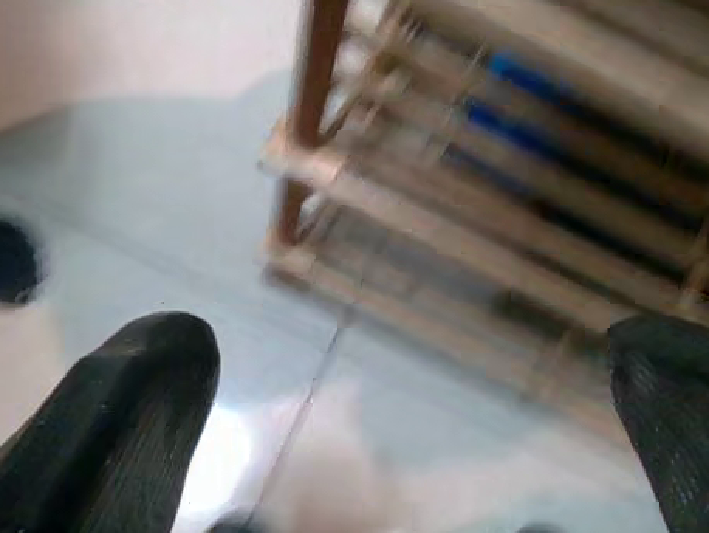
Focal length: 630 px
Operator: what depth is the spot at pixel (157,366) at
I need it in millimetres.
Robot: The spot at pixel (157,366) sits about 79mm away.
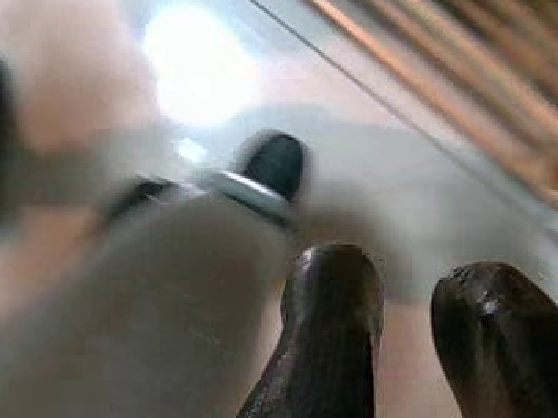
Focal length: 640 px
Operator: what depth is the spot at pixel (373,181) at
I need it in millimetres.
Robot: The spot at pixel (373,181) sits about 637mm away.
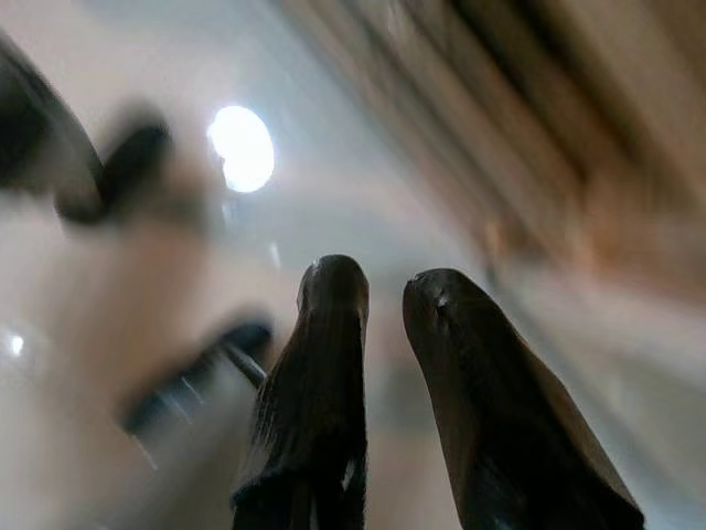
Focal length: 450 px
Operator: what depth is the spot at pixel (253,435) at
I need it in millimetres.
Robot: The spot at pixel (253,435) sits about 62mm away.
